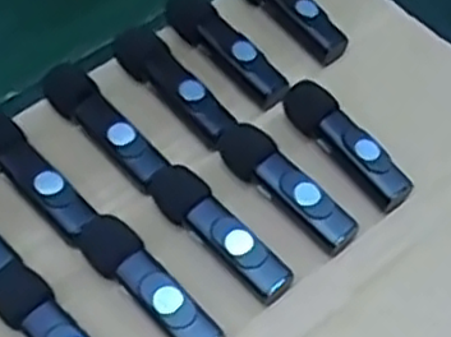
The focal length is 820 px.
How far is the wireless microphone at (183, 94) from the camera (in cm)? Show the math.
Edge pixels: (121, 34), (222, 134)
Real size across the line of sight ≈ 5.9 cm
Size in the image = √((222 - 121)² + (134 - 34)²) = 142 px
Depth = focal length · real size / size in the image = 820 · 5.9 / 142 = 34.1 cm
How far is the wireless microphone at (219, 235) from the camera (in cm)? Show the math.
Edge pixels: (157, 172), (281, 294)
Real size across the line of sight ≈ 6.5 cm
Size in the image = √((281 - 157)² + (294 - 172)²) = 174 px
Depth = focal length · real size / size in the image = 820 · 6.5 / 174 = 30.6 cm
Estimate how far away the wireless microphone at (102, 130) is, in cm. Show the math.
Edge pixels: (50, 70), (154, 174)
Real size across the line of sight ≈ 5.9 cm
Size in the image = √((154 - 50)² + (174 - 70)²) = 147 px
Depth = focal length · real size / size in the image = 820 · 5.9 / 147 = 32.9 cm
